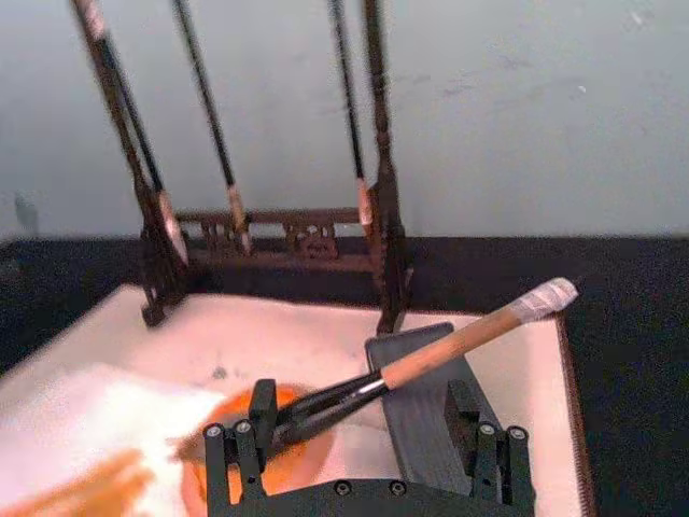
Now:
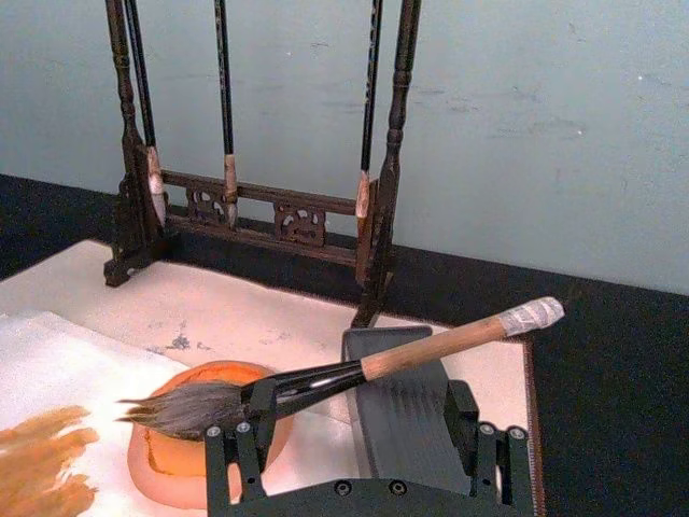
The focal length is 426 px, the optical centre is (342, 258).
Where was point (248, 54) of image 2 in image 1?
[236, 81]
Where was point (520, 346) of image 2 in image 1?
[553, 323]
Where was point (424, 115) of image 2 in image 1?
[418, 104]
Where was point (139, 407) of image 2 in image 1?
[186, 442]
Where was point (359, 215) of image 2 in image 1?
[364, 223]
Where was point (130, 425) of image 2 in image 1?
[181, 461]
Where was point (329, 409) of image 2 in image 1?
[365, 418]
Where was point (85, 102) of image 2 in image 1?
[102, 157]
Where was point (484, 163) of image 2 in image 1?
[488, 139]
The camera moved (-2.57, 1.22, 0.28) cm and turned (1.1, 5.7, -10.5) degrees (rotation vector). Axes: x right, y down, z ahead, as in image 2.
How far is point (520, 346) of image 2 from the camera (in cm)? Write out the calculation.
In image 1: (553, 323)
Lens distortion: small
Without the rotation = (553, 323) rotated by (-1.1, -5.7, 10.5) degrees = (488, 361)
Disparity in x = 488 - 520 = -32 px
Pixels from centre = 488 - 342 = 146 px
Depth = (focal length * move right - pixels from centre * move ahead) / disparity = (426 * (-2.57) - 146 * 0.28) / (-32) = (-1094.82 - 40.88) / (-32) = -1135.7 / (-32) = 35.5 cm
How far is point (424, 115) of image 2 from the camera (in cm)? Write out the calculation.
In image 1: (418, 104)
Lens distortion: small
Without the rotation = (418, 104) rotated by (-1.1, -5.7, 10.5) degrees = (400, 128)
Disparity in x = 400 - 424 = -24 px
Pixels from centre = 400 - 342 = 58 px
Depth = (focal length * move right - pixels from centre * move ahead) / disparity = (426 * (-2.57) - 58 * 0.28) / (-24) = (-1094.82 - 16.24) / (-24) = -1111.06 / (-24) = 46.3 cm
